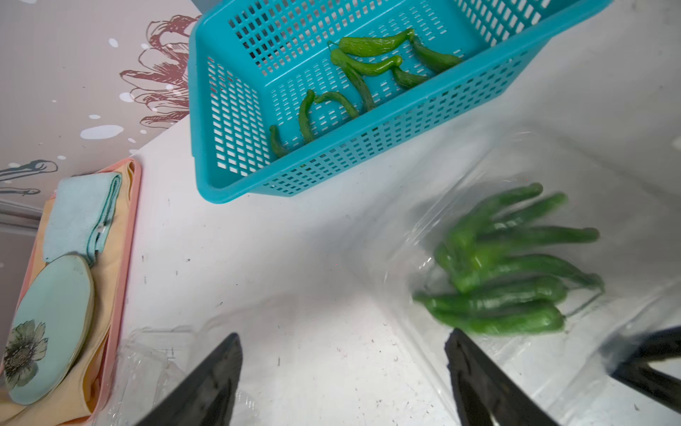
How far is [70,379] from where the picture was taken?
1.055ft

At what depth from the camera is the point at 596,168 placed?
20.9 cm

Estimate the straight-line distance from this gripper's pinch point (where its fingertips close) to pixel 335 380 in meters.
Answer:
0.173

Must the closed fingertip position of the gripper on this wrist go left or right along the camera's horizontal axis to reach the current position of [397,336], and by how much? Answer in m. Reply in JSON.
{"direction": "right", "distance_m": 0.055}

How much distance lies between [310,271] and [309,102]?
8.32 inches

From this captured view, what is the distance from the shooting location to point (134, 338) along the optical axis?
33.3 centimetres

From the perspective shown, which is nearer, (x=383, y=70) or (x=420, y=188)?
(x=420, y=188)

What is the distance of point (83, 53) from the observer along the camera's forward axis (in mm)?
334

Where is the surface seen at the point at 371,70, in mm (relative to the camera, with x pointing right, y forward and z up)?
(40, 298, 163)

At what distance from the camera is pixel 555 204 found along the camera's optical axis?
0.692 ft

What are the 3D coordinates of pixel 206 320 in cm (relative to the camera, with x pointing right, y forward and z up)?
(-16.7, 30.0, -13.2)

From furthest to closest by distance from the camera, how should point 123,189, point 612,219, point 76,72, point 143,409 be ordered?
point 123,189 → point 76,72 → point 143,409 → point 612,219

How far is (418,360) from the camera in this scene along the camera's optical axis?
21.4 centimetres

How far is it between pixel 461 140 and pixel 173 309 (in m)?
0.412

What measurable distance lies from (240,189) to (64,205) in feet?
1.599

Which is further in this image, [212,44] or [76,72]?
[76,72]

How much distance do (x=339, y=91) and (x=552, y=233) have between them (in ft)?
0.912

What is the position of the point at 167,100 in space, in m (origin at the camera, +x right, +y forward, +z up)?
(-0.304, 0.421, 0.180)

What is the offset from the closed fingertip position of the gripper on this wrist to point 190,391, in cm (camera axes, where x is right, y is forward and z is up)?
(-4.2, -2.9, 0.2)

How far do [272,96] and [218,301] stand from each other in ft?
0.934

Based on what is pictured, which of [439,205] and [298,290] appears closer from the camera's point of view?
[439,205]

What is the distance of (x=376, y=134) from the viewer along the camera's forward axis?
0.743ft

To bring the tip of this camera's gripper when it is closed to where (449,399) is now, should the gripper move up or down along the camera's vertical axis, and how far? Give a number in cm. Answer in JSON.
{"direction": "down", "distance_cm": 9.9}

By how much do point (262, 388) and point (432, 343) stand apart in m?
0.183

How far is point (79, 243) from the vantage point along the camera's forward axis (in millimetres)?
404

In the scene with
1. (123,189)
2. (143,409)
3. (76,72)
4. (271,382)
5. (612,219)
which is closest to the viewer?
(612,219)

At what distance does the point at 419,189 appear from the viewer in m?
0.255
